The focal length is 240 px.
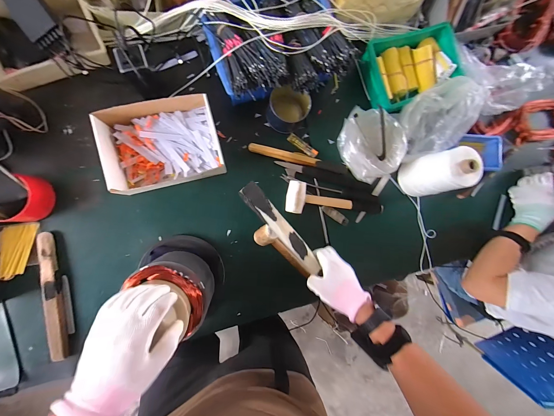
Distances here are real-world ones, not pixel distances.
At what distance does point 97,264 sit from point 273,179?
1.528ft

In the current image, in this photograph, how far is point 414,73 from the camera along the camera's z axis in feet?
2.10

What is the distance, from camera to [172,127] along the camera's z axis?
1.817 ft

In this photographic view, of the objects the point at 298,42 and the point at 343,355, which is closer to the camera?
the point at 298,42

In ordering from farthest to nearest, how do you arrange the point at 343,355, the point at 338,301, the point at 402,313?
1. the point at 343,355
2. the point at 402,313
3. the point at 338,301

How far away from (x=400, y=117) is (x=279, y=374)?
0.64 metres

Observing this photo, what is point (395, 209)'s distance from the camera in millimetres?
648

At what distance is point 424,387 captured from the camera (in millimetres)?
352

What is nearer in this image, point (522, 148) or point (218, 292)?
point (218, 292)

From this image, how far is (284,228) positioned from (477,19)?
809 millimetres

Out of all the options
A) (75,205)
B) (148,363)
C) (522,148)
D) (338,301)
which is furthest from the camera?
(522,148)

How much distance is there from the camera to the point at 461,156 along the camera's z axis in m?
0.51

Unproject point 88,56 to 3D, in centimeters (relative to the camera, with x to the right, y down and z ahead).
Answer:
(-41.2, -32.9, 51.4)

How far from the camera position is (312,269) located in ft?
1.56

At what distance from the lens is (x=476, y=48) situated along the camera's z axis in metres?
0.72

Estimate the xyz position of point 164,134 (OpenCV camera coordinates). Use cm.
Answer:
(-26.3, -17.1, 54.9)

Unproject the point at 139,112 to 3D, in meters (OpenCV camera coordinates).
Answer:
(-0.311, -0.217, 0.534)

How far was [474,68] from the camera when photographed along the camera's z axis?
2.000 feet

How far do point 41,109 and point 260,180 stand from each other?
1.751ft

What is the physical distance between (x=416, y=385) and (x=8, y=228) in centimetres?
85.0

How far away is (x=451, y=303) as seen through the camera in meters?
1.03

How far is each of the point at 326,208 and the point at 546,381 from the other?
1093mm

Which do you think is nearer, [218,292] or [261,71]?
[261,71]
